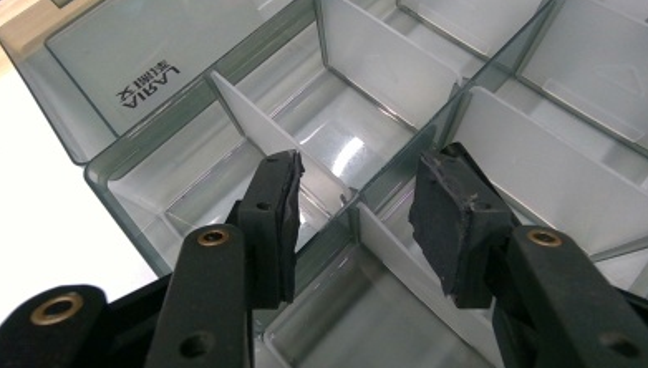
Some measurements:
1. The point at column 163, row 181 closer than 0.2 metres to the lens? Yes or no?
Yes.
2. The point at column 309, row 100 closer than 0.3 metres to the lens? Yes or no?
Yes.
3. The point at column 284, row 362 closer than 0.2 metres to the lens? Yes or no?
Yes.
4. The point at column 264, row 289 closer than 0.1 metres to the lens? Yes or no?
Yes.
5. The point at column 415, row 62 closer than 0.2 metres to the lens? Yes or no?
Yes.
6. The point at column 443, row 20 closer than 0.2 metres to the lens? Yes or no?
Yes.
